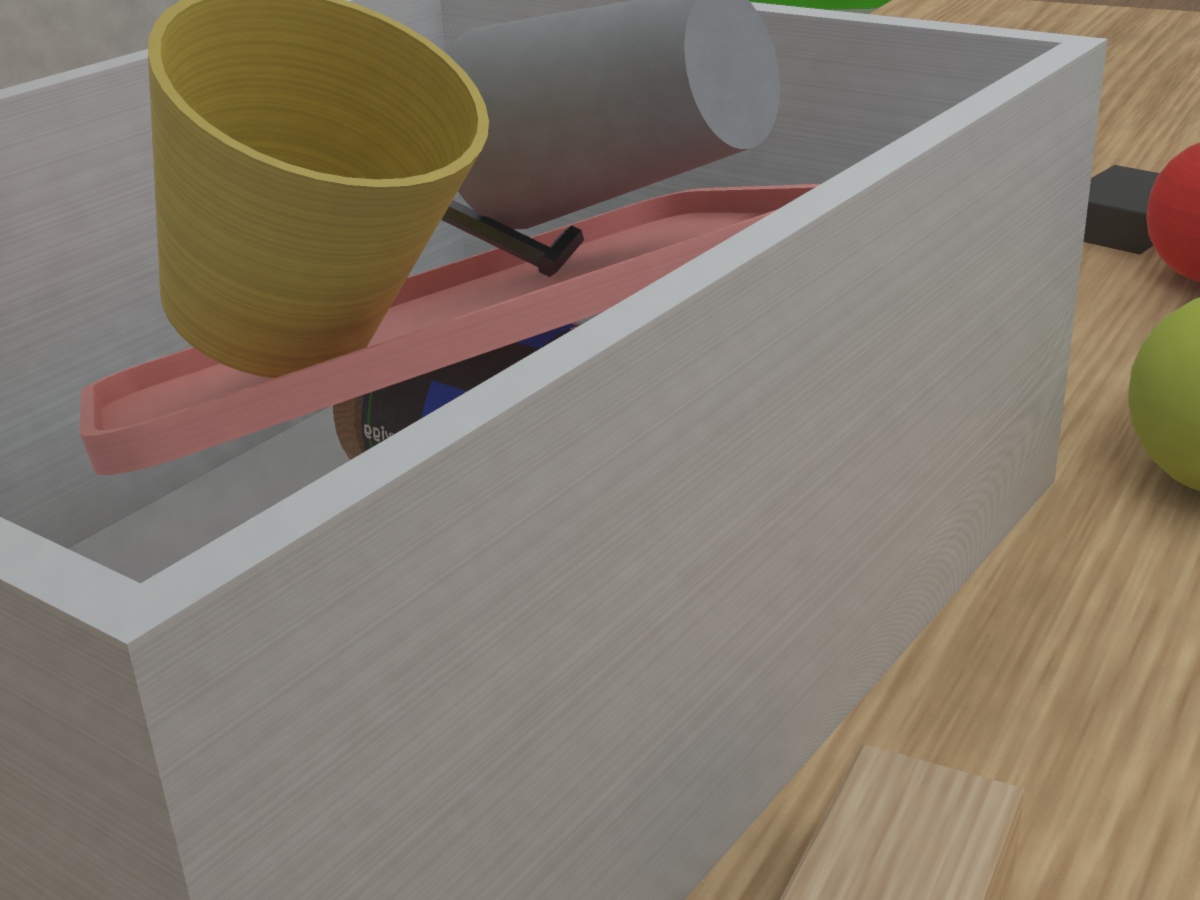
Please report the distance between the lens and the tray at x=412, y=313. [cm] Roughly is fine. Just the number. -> 50
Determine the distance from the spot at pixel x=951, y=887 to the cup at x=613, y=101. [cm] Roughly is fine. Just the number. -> 24
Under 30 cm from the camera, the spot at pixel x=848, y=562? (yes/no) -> no
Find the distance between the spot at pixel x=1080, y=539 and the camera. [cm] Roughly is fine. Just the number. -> 53
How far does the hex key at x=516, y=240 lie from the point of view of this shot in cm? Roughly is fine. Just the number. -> 49
